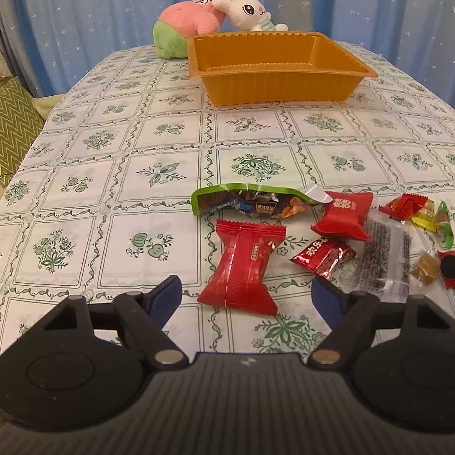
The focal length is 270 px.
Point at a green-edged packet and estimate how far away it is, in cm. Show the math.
Location: (252, 200)
Edge pixels: (191, 199), (328, 202)
Size in pixels = √((328 − 191)² + (202 − 199)²) = 137 px
Physical size ≈ 10.5 cm
Distance = focal length × physical size ÷ size in pixels = 270 × 10.5 ÷ 137 = 20.7 cm
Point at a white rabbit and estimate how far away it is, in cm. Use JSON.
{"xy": [249, 8], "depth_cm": 46.2}
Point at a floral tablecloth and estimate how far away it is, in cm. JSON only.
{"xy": [148, 142], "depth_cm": 29.8}
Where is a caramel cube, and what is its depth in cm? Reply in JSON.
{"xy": [425, 268], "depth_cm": 17.9}
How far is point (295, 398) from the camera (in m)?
0.046
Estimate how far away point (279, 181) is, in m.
0.255
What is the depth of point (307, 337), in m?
0.161
